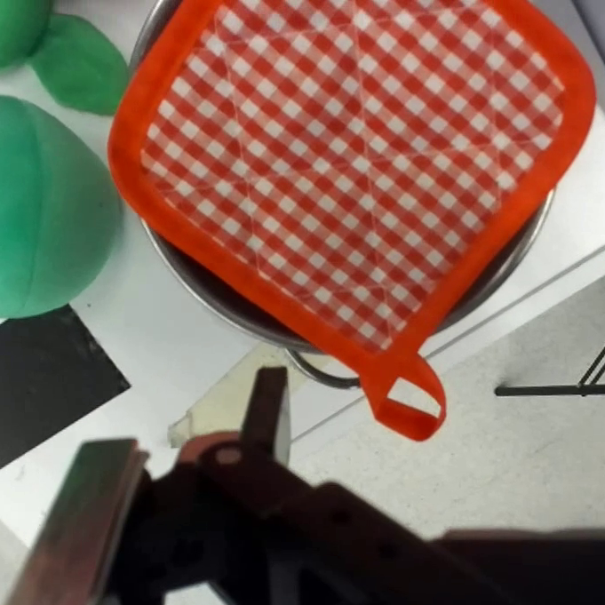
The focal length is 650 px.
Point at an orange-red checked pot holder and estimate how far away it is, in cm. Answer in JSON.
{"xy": [352, 161], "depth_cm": 18.5}
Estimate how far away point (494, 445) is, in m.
1.30
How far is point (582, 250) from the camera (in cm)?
25.2
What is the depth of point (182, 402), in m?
0.27
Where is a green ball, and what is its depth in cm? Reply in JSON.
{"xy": [1, 208], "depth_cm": 18.3}
